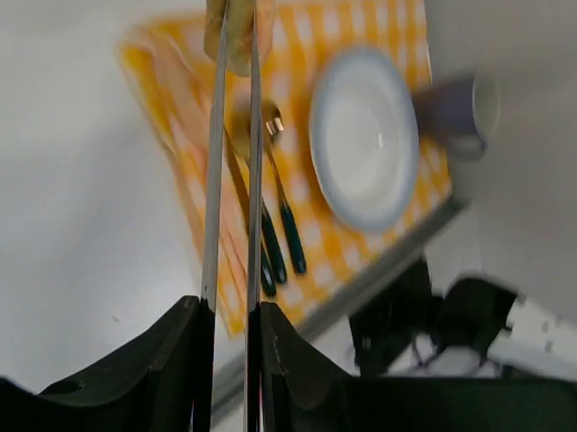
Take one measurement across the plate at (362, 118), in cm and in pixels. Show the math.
Physical span ≈ 19.7 cm
Opposite edges: (363, 48), (363, 229)
Span in pixels = 229 - 48 = 181 px
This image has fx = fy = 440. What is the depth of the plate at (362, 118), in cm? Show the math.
Distance from the camera = focal length * physical span / span in pixels = 440 * 19.7 / 181 = 47.9 cm
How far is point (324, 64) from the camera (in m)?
0.462
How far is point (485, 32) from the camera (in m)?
0.636
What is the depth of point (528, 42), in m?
0.604
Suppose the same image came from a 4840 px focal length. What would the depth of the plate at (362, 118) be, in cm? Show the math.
Distance from the camera = focal length * physical span / span in pixels = 4840 * 19.7 / 181 = 526.8 cm
